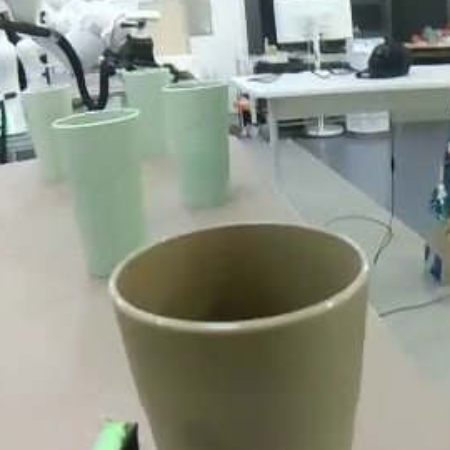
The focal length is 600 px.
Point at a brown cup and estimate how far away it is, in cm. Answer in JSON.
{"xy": [242, 400], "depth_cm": 17.4}
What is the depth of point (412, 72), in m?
2.208
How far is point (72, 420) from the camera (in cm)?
38.4
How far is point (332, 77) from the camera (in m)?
2.131
